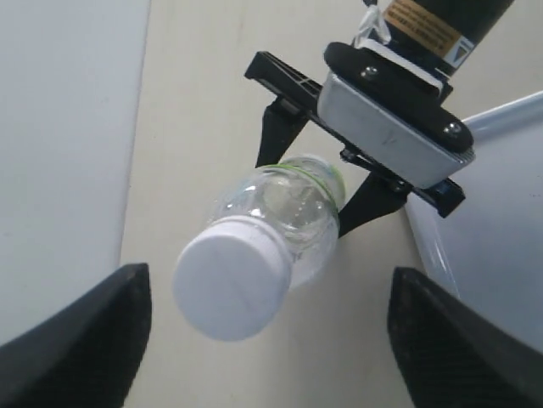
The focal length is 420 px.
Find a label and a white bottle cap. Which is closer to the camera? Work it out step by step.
Label: pixel (410, 17), depth ≈ 22.4 cm
White bottle cap: pixel (234, 268), depth ≈ 13.3 cm
Depths: 13.3 < 22.4
Closer to the camera: white bottle cap
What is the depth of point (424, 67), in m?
0.23
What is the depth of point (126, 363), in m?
0.10
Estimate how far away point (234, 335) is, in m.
0.13
